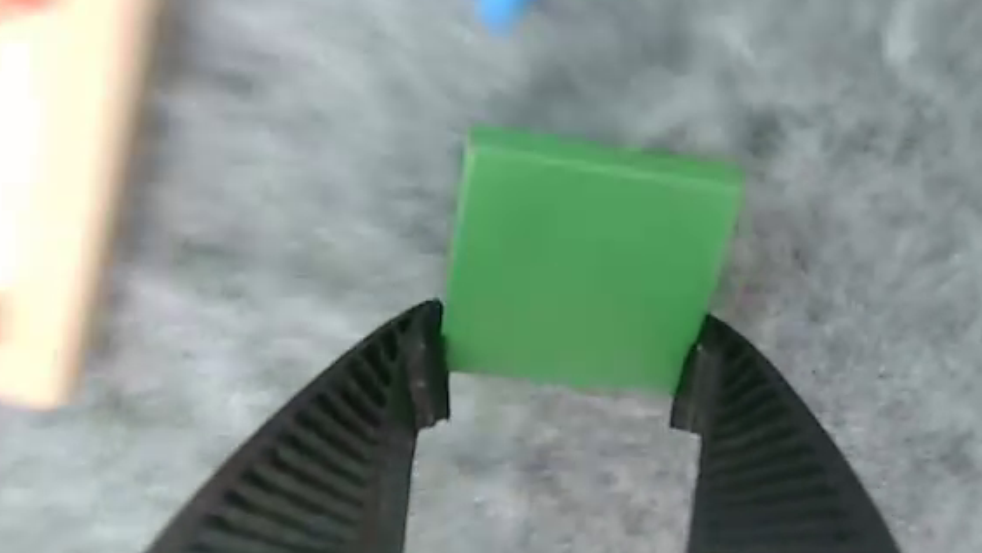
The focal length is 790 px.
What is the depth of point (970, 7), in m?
0.118
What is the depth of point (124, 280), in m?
0.136
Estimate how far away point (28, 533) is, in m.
0.155
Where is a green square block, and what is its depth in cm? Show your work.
Position in the image: (590, 249)
Edge pixels: (452, 246), (715, 284)
Apparent span = sqrt((715 - 452)^2 + (284 - 246)^2) = 266 px
Physical span ≈ 3.8 cm
Depth = focal length * physical span / apparent span = 790 * 3.8 / 266 = 11.3 cm
